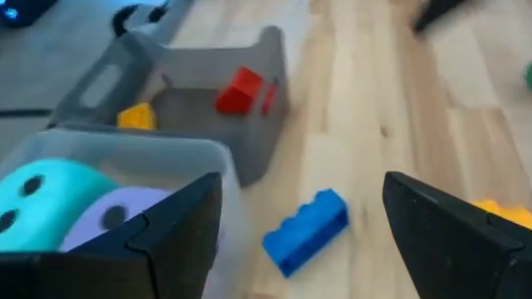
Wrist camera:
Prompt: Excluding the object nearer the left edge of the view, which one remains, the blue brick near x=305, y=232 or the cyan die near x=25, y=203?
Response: the blue brick

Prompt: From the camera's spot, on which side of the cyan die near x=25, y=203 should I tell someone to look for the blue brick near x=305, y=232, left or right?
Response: right

